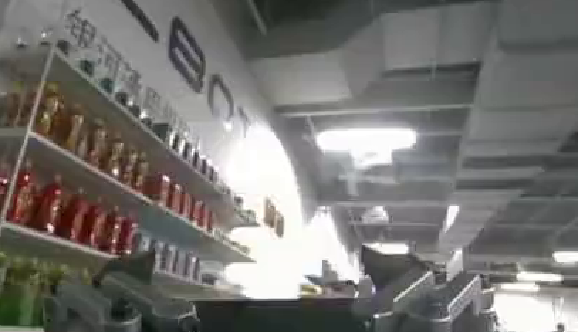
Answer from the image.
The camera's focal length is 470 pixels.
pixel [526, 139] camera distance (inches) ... 240.2
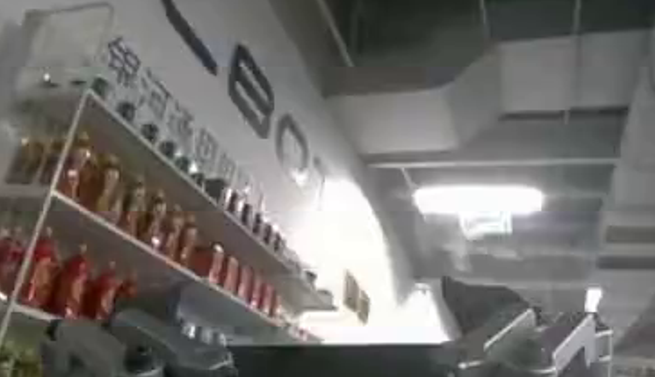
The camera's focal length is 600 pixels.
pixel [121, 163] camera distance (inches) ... 82.5
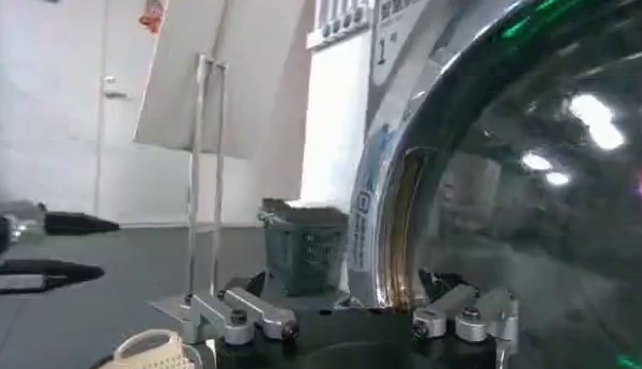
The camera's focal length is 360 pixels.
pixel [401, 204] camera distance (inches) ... 16.6
